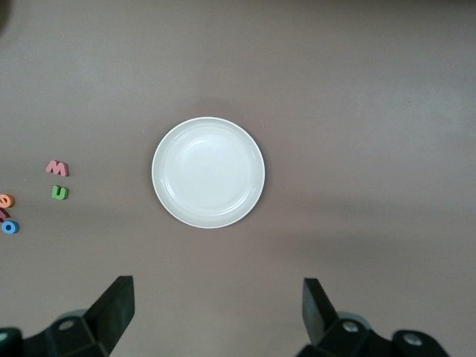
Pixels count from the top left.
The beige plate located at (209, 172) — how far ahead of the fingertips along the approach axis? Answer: 36.9cm.
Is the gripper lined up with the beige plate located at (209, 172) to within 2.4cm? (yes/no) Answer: No.
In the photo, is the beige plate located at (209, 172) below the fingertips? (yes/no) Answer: No.
